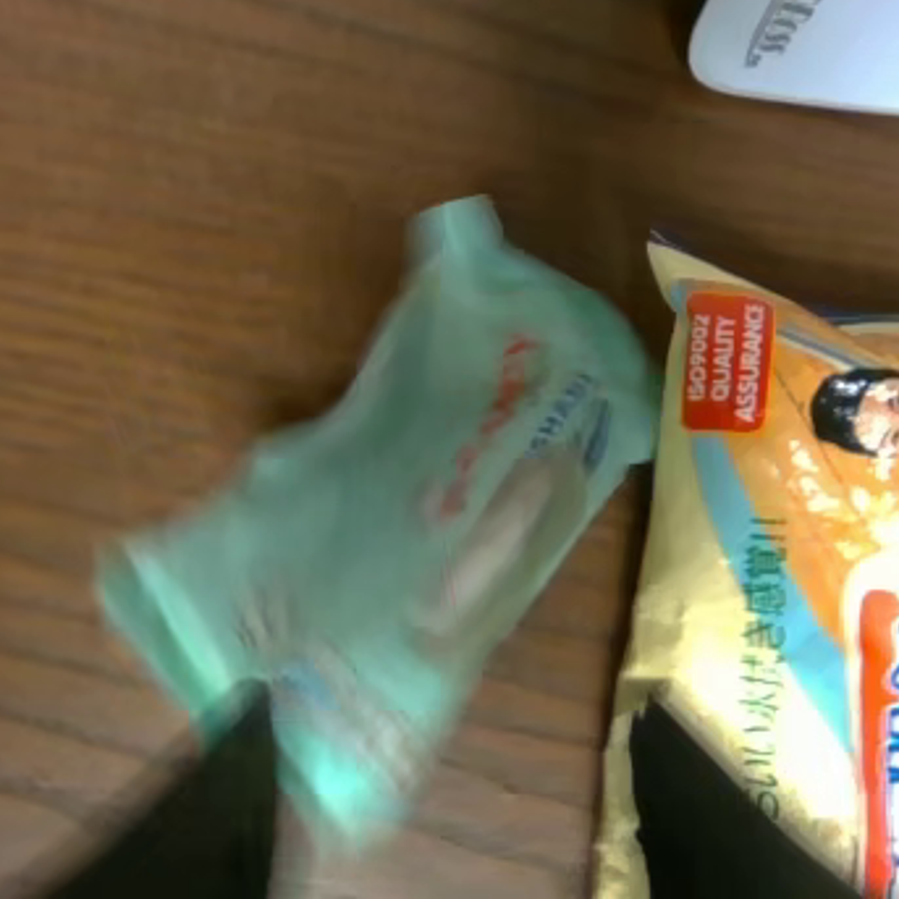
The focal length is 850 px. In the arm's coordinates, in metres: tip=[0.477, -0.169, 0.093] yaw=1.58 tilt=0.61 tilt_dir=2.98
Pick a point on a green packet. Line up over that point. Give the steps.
Green packet: pixel (344, 585)
Going straight down, the gripper lands at: (391, 640)
Offset right in the image ≈ -0.011 m
Offset up in the image ≈ 0.014 m
Image right, in the arm's axes = (cos(yaw), sin(yaw)) = (cos(1.58), sin(1.58)) = (-0.009, 1.000)
Image up, in the arm's axes = (-sin(yaw), cos(yaw)) = (-1.000, -0.009)
Move = offset right * image right + offset up * image up = -0.011 * (-0.009, 1.000) + 0.014 * (-1.000, -0.009) = (-0.014, -0.011) m
New position = tip + move = (0.477, -0.169) + (-0.014, -0.011) = (0.463, -0.180) m
Distance to move = sqrt((-0.014)^2 + (-0.011)^2) = 0.018 m
Lined up to begin with (within 0.02 m)? 0.018 < 0.02, so yes
